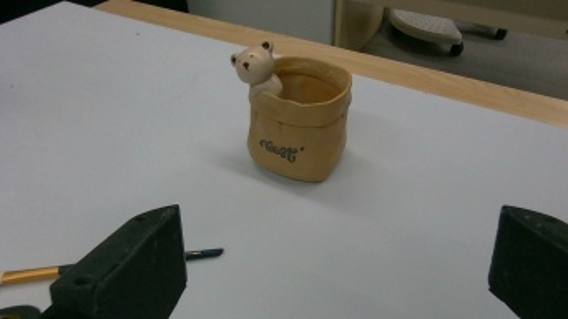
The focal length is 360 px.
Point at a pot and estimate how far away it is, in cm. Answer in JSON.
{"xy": [299, 128], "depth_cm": 26.0}
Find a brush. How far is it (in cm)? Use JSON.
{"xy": [29, 271], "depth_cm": 23.7}
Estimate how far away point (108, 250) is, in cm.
7.1
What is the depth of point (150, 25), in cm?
52.4
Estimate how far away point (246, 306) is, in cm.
22.7
